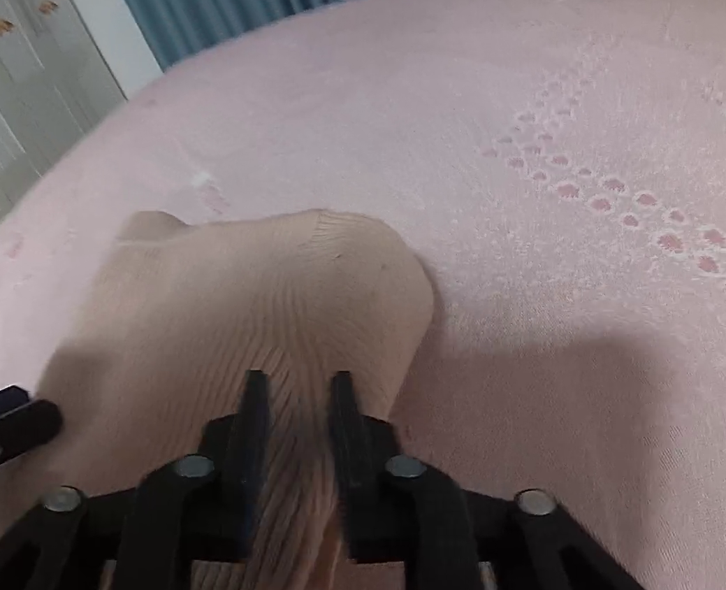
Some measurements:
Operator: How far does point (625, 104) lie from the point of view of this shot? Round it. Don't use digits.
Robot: Eleven inches.
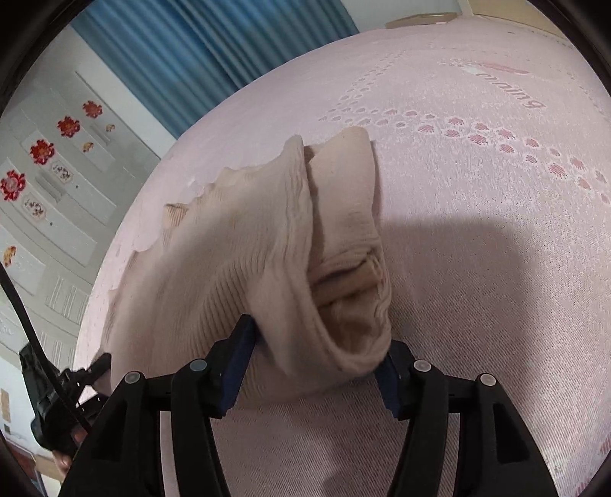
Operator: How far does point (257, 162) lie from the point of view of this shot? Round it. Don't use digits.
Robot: Eleven inches.
